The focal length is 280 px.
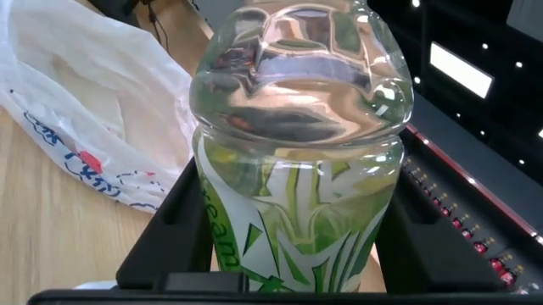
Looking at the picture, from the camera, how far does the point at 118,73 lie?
0.373m

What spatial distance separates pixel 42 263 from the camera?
0.163 meters

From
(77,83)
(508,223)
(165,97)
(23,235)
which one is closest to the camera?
(23,235)

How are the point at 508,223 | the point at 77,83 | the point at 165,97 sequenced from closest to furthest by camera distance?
1. the point at 77,83
2. the point at 165,97
3. the point at 508,223

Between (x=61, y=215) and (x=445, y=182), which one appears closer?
(x=61, y=215)

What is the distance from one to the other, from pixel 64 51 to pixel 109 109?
84 mm

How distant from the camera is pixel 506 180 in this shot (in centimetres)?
169.3

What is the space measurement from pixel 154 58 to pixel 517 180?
2.145 meters

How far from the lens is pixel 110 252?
0.204 meters

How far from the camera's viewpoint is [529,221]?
5.070 ft

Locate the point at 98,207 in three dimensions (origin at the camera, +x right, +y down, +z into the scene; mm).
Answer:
(-140, 45, 224)

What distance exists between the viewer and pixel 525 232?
4.714 ft

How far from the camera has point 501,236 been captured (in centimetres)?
153.6

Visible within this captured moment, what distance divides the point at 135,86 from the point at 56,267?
10.95 inches

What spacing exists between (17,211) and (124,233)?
0.241 ft

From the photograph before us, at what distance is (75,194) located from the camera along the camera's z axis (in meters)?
0.215

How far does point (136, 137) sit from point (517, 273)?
1.929 metres

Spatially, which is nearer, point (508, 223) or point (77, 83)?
point (77, 83)

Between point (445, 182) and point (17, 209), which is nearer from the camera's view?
point (17, 209)

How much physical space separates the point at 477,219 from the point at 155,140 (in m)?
1.872

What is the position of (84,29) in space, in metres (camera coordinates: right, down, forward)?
(-0.219, -0.146, 0.323)

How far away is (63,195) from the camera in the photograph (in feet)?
0.676

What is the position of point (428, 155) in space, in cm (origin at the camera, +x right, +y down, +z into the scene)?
(102.2, 1.6, 178.7)
